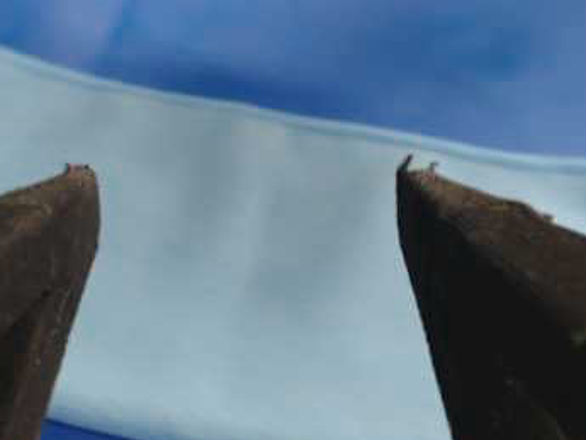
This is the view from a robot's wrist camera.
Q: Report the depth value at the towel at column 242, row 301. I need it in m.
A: 0.364 meters
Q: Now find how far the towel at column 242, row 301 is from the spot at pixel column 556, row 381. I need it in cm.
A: 26.5 centimeters
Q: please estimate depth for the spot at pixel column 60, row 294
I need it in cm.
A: 14.5 centimeters
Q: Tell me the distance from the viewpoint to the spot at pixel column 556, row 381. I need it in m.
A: 0.102 meters
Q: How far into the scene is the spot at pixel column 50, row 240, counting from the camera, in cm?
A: 13.6 centimeters
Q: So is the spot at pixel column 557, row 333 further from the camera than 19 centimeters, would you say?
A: No
